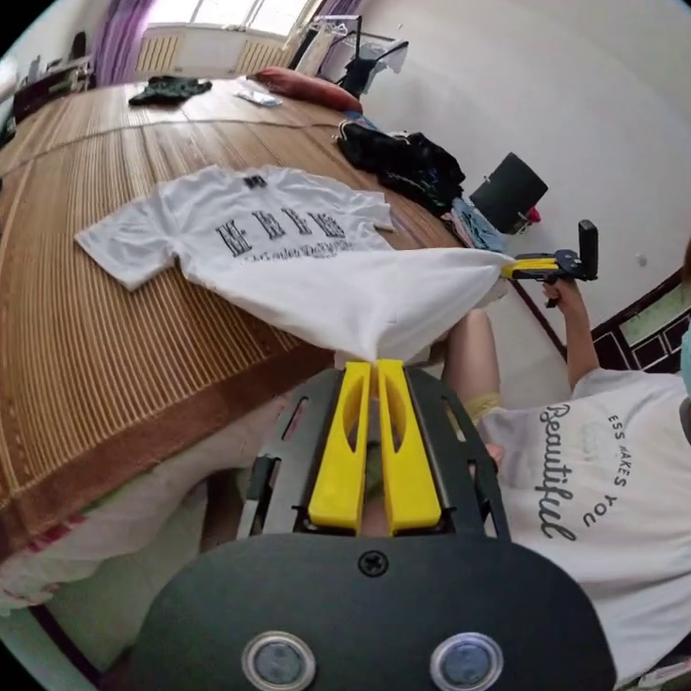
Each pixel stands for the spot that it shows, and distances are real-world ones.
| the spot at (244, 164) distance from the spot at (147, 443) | 848 mm |
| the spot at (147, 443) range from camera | 308 mm |
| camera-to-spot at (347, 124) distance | 1056 mm |
